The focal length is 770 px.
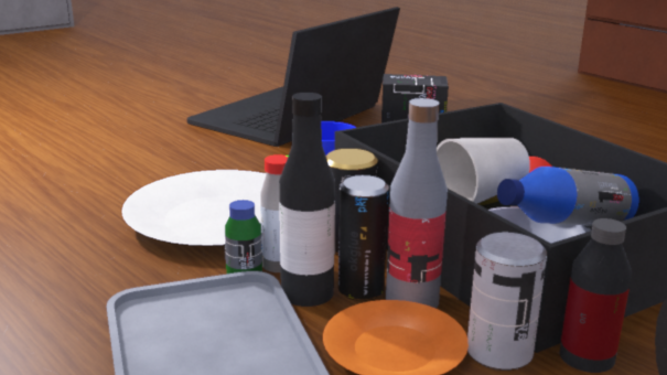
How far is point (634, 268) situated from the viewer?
0.82 metres

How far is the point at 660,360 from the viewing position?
0.60 m

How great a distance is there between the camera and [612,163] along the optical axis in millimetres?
1014

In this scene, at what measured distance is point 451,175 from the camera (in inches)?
37.02

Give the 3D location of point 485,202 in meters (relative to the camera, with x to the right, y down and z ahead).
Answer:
(0.216, 0.021, 1.088)

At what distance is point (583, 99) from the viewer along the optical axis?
1.65m

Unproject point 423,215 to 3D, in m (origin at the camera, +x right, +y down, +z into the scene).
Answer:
(0.094, 0.029, 0.795)

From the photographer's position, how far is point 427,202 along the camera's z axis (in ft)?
2.59

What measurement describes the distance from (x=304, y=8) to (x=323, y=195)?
1.96 meters

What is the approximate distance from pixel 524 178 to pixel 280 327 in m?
0.33

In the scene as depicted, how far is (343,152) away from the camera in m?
0.96

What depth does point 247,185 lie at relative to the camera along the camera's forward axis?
3.755ft

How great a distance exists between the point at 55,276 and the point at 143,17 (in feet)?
5.53
